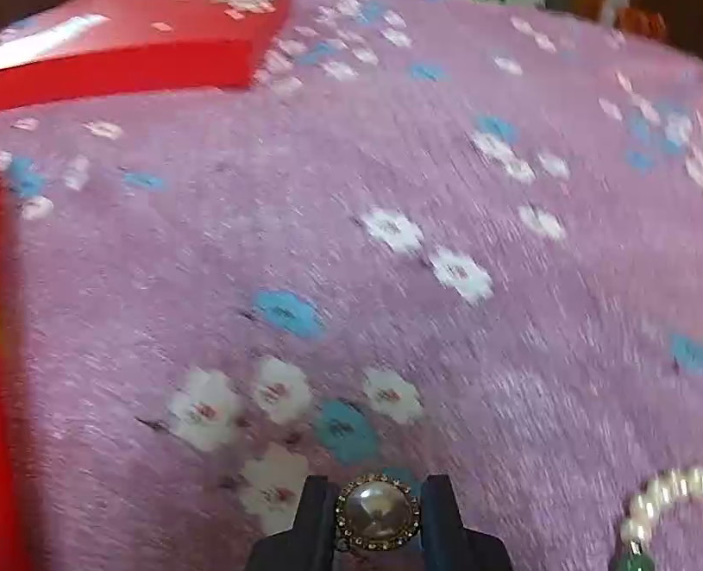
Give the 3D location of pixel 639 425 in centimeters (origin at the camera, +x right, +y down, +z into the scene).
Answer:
(9.8, 4.5, 15.6)

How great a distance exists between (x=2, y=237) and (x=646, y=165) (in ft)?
1.204

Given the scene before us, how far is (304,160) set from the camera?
10.32 inches

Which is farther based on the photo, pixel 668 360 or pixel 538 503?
pixel 668 360

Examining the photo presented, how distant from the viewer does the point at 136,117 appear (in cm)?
29.7

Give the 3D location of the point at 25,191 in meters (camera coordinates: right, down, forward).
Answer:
(-0.171, -0.054, 0.239)

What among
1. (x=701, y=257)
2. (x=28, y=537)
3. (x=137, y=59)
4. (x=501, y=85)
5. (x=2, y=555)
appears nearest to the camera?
(x=2, y=555)

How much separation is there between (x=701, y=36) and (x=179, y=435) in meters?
4.993

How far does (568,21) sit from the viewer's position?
564 mm

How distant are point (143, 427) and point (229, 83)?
0.252 m

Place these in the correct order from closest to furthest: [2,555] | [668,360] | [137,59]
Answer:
[2,555] → [668,360] → [137,59]

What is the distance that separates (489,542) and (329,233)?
15.3 centimetres

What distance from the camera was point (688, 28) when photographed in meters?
3.423

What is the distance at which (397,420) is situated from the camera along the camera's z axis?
155 millimetres

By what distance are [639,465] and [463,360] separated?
7.0 cm

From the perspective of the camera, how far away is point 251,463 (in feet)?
0.465

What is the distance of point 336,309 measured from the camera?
0.188m

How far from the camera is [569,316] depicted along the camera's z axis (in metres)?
0.192

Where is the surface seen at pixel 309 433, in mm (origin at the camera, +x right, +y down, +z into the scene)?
(-13, 43, 150)

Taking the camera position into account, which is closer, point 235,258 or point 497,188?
point 235,258

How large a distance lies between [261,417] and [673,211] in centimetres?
24.9

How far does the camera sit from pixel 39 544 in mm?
117

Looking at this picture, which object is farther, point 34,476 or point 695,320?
point 695,320
